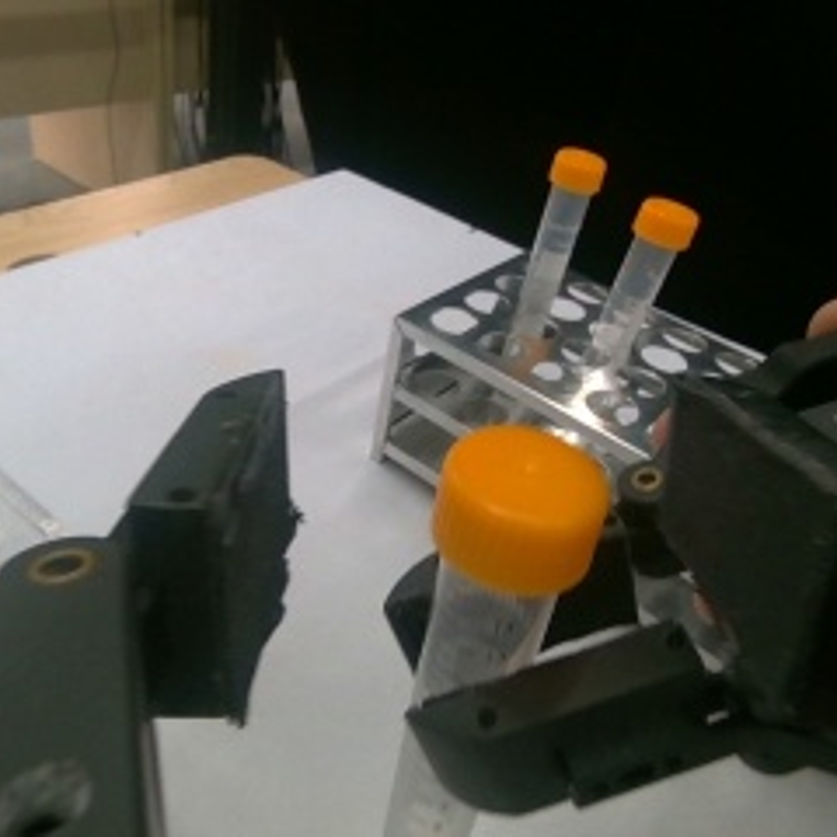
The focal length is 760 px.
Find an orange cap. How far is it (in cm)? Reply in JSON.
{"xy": [521, 489], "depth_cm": 9.4}
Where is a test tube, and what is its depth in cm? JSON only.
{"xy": [664, 224], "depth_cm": 26.8}
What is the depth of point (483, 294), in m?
0.315
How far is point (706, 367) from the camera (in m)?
0.296
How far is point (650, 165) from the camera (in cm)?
105.4
